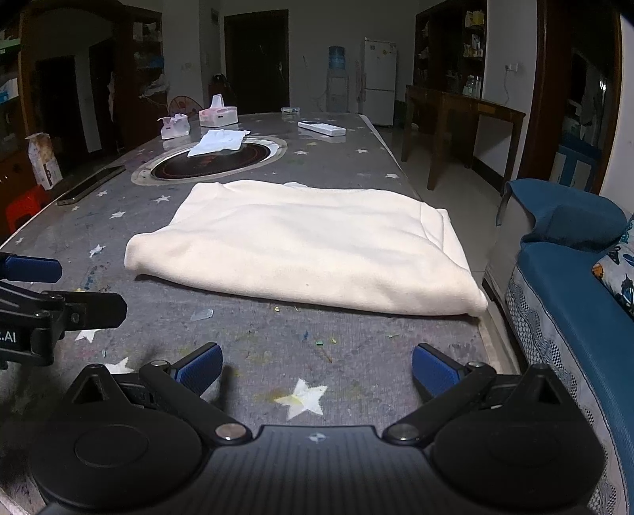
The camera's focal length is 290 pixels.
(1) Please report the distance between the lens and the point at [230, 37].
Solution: Approximately 3.383 meters.
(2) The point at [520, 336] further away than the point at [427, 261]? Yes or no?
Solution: Yes.
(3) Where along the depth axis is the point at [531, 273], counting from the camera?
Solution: Approximately 0.767 meters.
